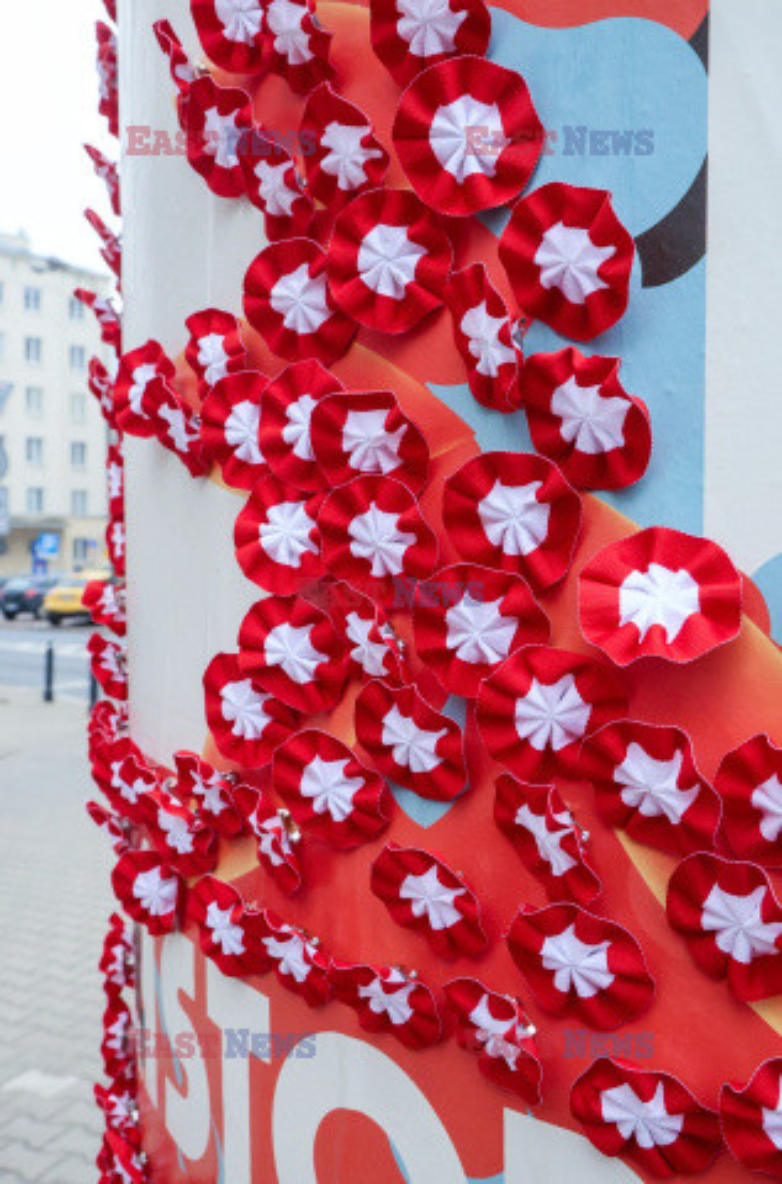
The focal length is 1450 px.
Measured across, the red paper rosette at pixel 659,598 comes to 6 centimeters.
